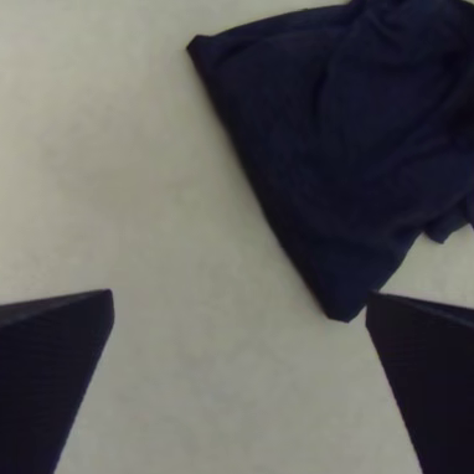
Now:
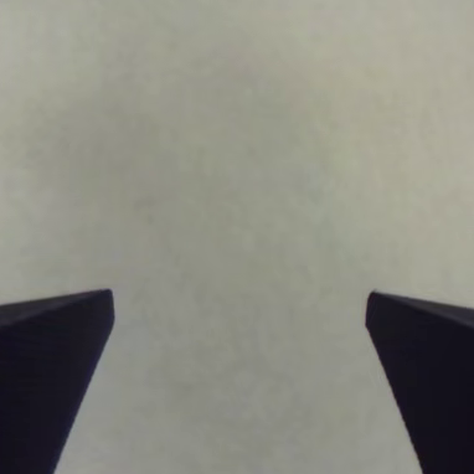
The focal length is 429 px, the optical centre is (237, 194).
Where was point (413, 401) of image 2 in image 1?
on the gripper
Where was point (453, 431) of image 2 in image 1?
on the gripper
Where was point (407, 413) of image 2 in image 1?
on the gripper
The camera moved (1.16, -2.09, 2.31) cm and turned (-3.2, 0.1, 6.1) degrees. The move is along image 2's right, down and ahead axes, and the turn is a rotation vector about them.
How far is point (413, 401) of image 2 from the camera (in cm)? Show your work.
Match in image 1: it moves with the camera, so can't triangulate
Depth by eye ~ 8.1 cm
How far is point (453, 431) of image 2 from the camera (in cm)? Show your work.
Match in image 1: it moves with the camera, so can't triangulate
Depth by eye ~ 6.5 cm
